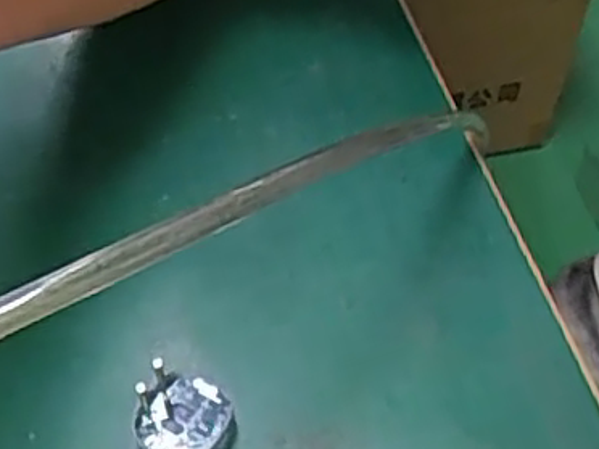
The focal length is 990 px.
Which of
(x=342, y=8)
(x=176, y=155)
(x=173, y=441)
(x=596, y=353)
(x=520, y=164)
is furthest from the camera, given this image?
(x=520, y=164)

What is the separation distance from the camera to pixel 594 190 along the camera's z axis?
126.1 cm

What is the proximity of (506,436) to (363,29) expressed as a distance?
0.522ft

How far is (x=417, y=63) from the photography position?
0.348 meters

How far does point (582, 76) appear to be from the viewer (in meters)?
1.295

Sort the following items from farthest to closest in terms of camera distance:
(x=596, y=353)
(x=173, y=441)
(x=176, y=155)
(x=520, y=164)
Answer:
(x=520, y=164)
(x=596, y=353)
(x=176, y=155)
(x=173, y=441)

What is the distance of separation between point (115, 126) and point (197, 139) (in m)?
0.029

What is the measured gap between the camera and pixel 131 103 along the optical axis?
13.29 inches

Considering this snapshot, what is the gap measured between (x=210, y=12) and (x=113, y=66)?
42 mm

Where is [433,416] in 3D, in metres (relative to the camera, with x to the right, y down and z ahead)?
(0.038, 0.054, 0.277)

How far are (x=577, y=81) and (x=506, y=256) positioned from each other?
105.4 centimetres

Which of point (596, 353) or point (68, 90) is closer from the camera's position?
point (68, 90)

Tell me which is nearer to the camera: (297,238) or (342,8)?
(297,238)

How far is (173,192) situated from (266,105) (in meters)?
0.048

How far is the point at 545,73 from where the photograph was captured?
1141 mm

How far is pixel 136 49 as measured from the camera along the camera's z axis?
0.347 meters

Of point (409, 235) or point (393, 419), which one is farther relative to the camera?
point (409, 235)

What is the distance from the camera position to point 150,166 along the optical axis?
1.064ft

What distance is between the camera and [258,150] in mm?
330

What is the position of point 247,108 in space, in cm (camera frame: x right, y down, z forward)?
(-1.8, -4.0, 33.9)

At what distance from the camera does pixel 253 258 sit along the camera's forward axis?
305 mm

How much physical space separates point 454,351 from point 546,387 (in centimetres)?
2.7

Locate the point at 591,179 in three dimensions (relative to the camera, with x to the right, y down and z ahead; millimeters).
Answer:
(374, -58, 1266)
